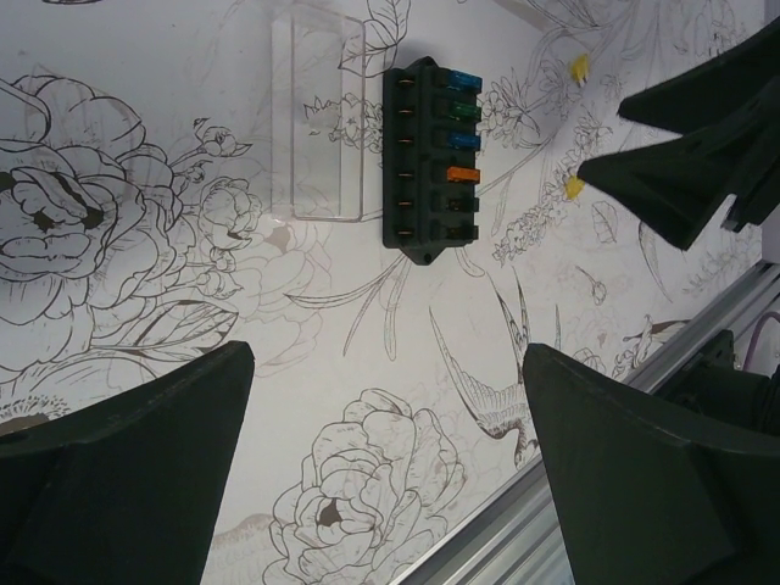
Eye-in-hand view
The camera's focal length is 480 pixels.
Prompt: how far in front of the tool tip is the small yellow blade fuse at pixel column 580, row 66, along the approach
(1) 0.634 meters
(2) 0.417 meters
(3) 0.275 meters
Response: (3)

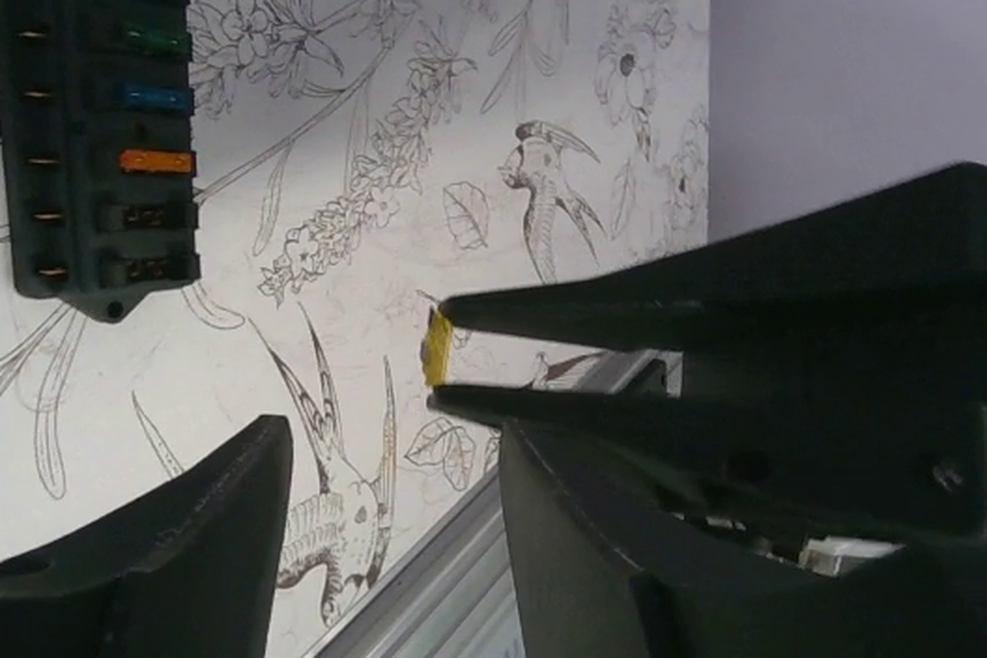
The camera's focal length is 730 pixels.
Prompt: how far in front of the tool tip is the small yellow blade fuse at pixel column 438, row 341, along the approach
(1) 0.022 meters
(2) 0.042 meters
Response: (2)

